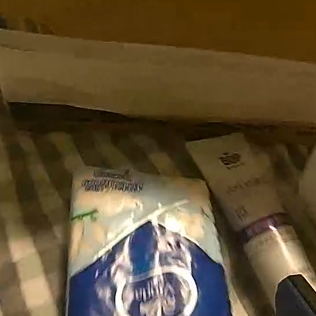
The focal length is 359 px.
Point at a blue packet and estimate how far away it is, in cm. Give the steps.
Pixel: (148, 274)
Edge pixels: (67, 267), (228, 277)
Span in the image = sqrt((228 - 67)^2 + (277 - 267)^2) = 161 px
Physical span: about 5.2 cm
Distance from the camera = focal length * physical span / span in the image = 359 * 5.2 / 161 = 11.6 cm
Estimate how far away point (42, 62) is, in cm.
13.5
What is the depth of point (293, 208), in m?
0.17
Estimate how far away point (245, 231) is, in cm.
14.4
